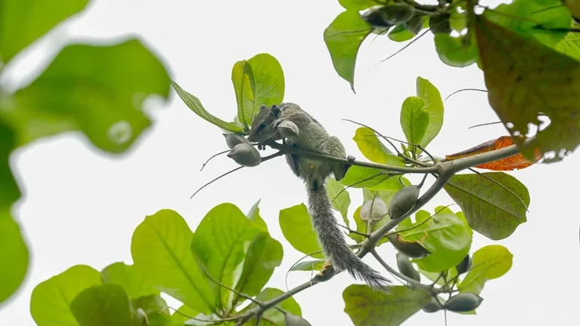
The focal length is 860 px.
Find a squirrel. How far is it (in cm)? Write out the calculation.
Position in the image: (316, 181)
Edge pixels: (279, 106), (374, 288)
Size in the image = sqrt((374 - 279)**2 + (288 - 106)**2) = 205 px
True size ~ 27.7 cm
Depth = focal length * true size / size in the image = 860 * 27.7 / 205 = 116.2 cm
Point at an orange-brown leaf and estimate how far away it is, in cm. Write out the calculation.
Position in the image: (498, 164)
Edge pixels: (445, 155), (539, 158)
Size in the image = sqrt((539 - 445)**2 + (158 - 155)**2) = 94 px
True size ~ 9.4 cm
Depth = focal length * true size / size in the image = 860 * 9.4 / 94 = 86.0 cm
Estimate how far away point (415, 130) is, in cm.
91.6
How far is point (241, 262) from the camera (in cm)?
94.0
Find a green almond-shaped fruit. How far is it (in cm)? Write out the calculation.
Position in the image: (463, 302)
Edge pixels: (443, 306), (482, 299)
Size in the image = sqrt((482 - 443)**2 + (306 - 299)**2) = 40 px
True size ~ 4.2 cm
Depth = focal length * true size / size in the image = 860 * 4.2 / 40 = 90.3 cm
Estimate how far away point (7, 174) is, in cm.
42.4
